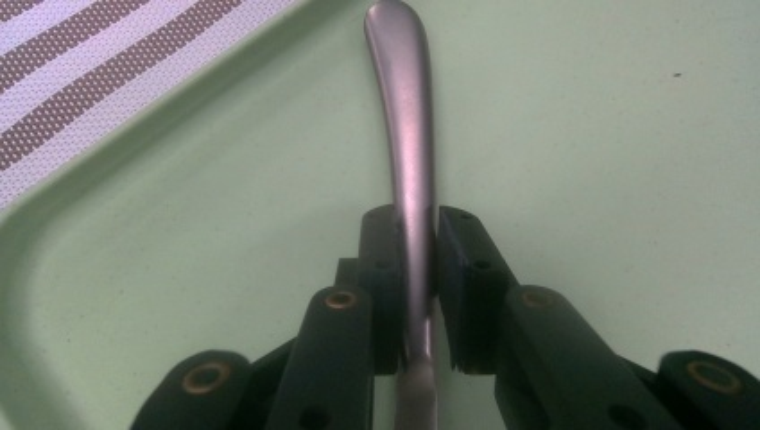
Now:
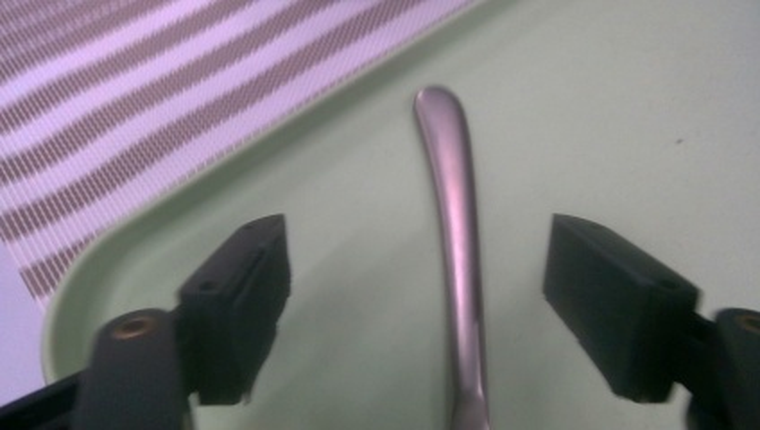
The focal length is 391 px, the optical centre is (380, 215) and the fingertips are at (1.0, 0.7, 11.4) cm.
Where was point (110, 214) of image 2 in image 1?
[27, 182]
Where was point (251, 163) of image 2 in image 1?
[180, 117]
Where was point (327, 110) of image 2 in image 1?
[264, 46]
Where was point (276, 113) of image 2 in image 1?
[211, 54]
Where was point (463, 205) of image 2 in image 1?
[418, 146]
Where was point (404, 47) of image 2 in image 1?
out of view
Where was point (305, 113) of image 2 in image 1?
[238, 53]
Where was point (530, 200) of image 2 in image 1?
[497, 147]
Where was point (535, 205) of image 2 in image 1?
[503, 156]
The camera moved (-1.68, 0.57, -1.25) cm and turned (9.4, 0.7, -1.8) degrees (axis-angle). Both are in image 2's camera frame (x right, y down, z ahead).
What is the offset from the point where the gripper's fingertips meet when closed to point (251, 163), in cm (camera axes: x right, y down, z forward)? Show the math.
Same point in image 1: (180, 117)
Lens distortion: small
With the camera's turn undone = (180, 117) rotated by (-9.4, -0.7, 1.8) degrees = (182, 177)
Shift in x = 182 - 251 = -69 px
Pixels from centre = 182 - 380 = -198 px
Depth = (focal length * move right - pixels from centre * move ahead) / shift = (391 * (-1.68) - (-198) * (-1.25)) / (-69) = (-656.88 - 247.5) / (-69) = -904.38 / (-69) = 13.1 cm
Right of the camera = (x - centre x) * depth / focal length = (251 - 380) * 13.1 / 391 = -4.3 cm
Down from the camera = (y - centre y) * depth / focal length = (163 - 215) * 13.1 / 391 = -1.7 cm
From the fingertips = (right, down, depth) - fingertips = (-4.3, -1.7, 13.1) - (1.0, 0.7, 11.4) = (-5.3, -2.4, 1.7) cm
Would closing now pinch that exact spot? no
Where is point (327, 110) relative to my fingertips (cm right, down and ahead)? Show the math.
Same point in image 1: (264, 46)
Lens distortion: small
With the camera's turn undone = (264, 46) rotated by (-9.4, -0.7, 1.8) degrees = (269, 114)
Shift in x = 269 - 327 = -58 px
Pixels from centre = 269 - 380 = -111 px
Depth = (focal length * move right - pixels from centre * move ahead) / shift = (391 * (-1.68) - (-111) * (-1.25)) / (-58) = (-656.88 - 138.75) / (-58) = -795.63 / (-58) = 13.7 cm
Right of the camera = (x - centre x) * depth / focal length = (327 - 380) * 13.7 / 391 = -1.9 cm
Down from the camera = (y - centre y) * depth / focal length = (110 - 215) * 13.7 / 391 = -3.7 cm
From the fingertips = (right, down, depth) - fingertips = (-1.9, -3.7, 13.7) - (1.0, 0.7, 11.4) = (-2.9, -4.4, 2.3) cm
Would closing now pinch that exact spot? no
